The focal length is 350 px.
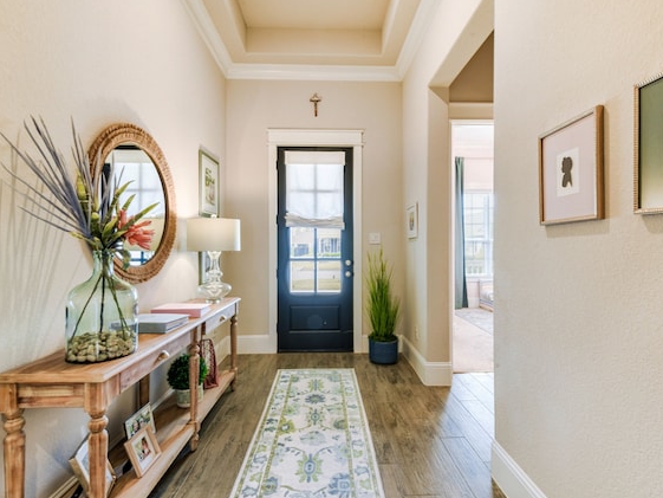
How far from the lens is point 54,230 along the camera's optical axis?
1.41 metres

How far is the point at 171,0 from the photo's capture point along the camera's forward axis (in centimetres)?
241

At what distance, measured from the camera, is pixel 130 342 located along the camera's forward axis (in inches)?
54.8

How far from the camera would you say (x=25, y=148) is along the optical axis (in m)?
1.28

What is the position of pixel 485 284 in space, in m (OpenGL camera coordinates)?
(2.86, -0.66, -6.40)

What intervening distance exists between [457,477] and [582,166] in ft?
5.09

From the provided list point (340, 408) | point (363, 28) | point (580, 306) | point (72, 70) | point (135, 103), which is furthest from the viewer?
point (363, 28)

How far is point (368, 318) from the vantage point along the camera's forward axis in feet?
12.4

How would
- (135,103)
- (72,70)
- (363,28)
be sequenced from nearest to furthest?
(72,70) → (135,103) → (363,28)

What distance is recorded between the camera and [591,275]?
3.62 feet

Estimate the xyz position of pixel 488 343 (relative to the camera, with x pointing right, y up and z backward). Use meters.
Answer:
(1.88, -1.13, -4.11)

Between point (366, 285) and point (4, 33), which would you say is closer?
point (4, 33)

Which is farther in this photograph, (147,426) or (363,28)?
(363,28)

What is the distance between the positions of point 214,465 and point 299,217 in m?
2.44

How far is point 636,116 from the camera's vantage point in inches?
36.4

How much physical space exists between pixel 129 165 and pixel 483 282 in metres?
6.11

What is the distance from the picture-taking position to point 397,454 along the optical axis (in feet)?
6.30

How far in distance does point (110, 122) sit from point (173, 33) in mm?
1105

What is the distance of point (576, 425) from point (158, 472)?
1725 mm

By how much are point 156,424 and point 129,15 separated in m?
2.29

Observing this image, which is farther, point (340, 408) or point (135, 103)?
point (340, 408)

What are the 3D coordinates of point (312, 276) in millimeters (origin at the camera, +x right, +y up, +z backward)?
(-204, -298, -3820)

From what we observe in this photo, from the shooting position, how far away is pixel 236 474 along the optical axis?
1.78 meters
